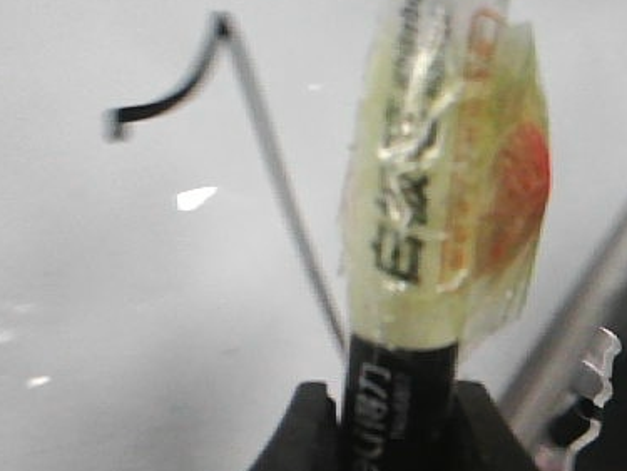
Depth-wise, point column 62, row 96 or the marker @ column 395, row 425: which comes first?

The marker @ column 395, row 425.

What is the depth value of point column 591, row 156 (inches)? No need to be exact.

12 inches.

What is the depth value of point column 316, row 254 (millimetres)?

202 millimetres.

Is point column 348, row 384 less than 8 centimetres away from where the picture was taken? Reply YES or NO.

NO.

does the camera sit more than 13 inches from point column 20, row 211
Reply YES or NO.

NO.

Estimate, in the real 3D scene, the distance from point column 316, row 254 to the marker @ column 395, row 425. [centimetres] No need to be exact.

10 centimetres.

